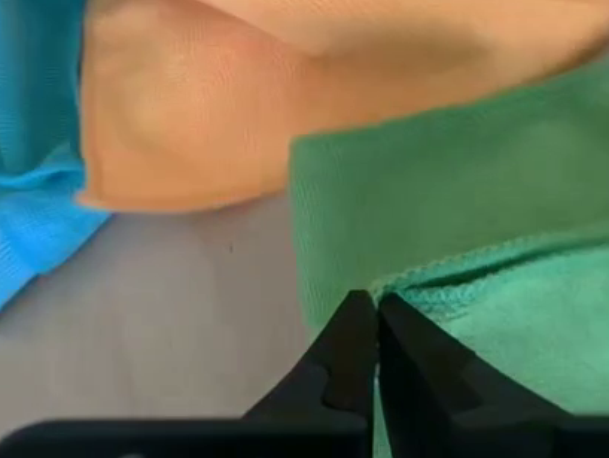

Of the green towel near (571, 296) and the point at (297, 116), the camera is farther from the point at (297, 116).
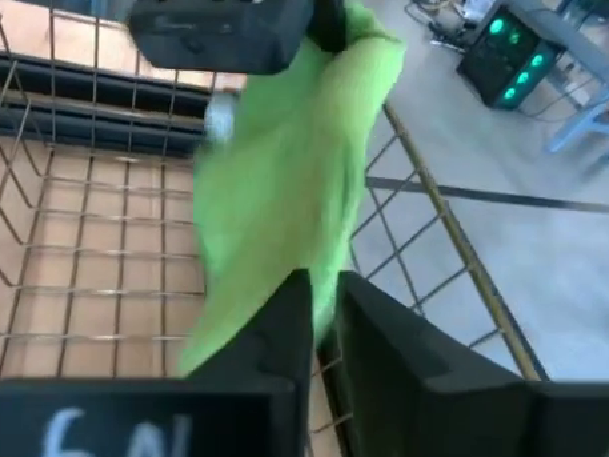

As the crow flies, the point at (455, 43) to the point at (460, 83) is 0.469 m.
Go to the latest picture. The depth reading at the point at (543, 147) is 2.523 m.
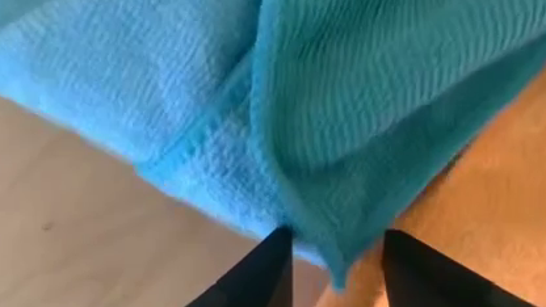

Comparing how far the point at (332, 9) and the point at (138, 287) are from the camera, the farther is the point at (138, 287).
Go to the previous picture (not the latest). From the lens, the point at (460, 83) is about 2.699 m away.
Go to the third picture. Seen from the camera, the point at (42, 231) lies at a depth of 0.115 m.
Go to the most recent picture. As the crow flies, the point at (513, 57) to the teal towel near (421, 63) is 0.031 m.
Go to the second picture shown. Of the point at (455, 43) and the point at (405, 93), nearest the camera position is the point at (405, 93).
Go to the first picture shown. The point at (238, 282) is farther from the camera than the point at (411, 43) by 0.026 m.
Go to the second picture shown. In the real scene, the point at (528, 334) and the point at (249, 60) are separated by 1.625 m, point to point.
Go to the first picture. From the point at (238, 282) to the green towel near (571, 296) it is 0.117 m.
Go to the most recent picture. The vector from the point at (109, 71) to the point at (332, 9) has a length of 0.052 m.
